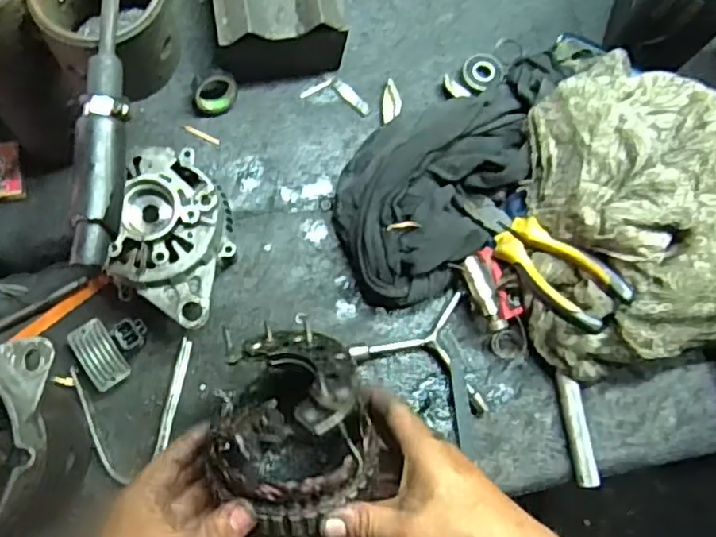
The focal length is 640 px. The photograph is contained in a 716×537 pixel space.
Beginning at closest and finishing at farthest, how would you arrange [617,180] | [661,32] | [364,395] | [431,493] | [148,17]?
[148,17] → [431,493] → [364,395] → [617,180] → [661,32]

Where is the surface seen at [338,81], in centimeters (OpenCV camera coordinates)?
(-2.1, -19.1, 64.3)

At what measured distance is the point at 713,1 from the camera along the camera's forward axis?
0.569m

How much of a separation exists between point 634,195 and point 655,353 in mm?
140

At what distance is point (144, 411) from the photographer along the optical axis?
0.563m

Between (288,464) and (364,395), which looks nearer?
(364,395)

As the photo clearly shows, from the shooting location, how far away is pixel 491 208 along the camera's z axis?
0.578 m

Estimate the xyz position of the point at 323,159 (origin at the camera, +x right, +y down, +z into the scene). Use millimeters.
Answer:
(-36, -108, 625)

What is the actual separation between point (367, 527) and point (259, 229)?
28.8cm

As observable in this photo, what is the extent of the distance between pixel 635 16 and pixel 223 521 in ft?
1.852

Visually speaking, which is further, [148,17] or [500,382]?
[500,382]

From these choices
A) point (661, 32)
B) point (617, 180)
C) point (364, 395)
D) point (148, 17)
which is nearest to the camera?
point (148, 17)

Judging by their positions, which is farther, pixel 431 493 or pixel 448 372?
pixel 448 372

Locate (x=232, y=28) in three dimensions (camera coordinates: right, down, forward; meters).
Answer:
(-0.114, -0.216, 0.553)

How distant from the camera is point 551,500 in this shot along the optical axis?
59.00 inches

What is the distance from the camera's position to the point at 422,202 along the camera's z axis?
566mm

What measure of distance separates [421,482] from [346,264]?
0.768 feet

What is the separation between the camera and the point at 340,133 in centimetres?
63.4

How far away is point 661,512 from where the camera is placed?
1.484 m

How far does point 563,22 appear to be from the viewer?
27.55 inches

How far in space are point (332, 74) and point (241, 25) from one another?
0.403ft

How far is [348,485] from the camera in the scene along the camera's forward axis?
0.447 metres

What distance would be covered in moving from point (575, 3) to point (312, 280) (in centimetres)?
42.2
